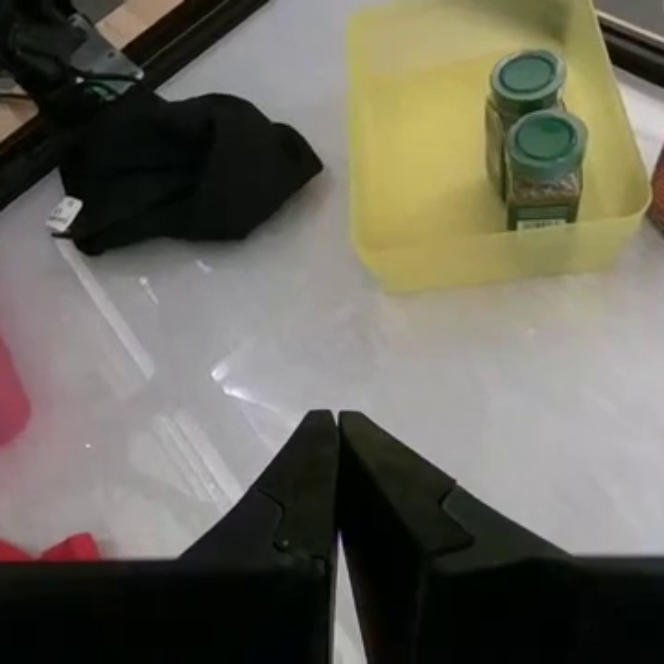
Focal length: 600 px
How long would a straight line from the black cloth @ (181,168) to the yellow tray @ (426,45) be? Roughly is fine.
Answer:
10in
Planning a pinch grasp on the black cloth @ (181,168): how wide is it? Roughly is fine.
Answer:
5in
